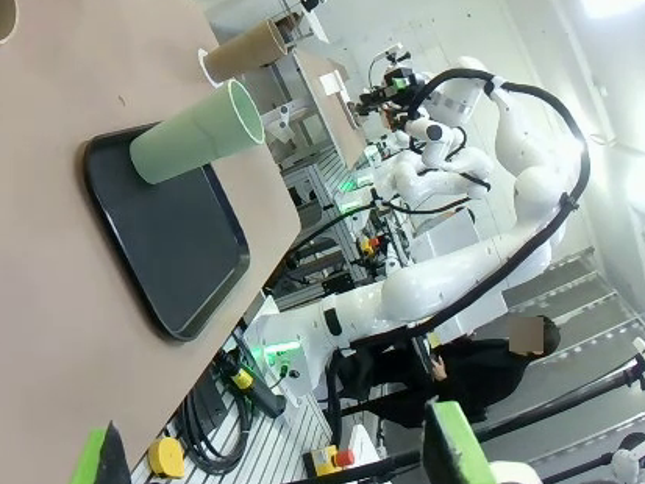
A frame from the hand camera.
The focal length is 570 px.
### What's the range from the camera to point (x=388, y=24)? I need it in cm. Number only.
503.2

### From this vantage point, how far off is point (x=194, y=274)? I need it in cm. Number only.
73.0

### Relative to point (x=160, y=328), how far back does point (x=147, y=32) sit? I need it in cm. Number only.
26.1

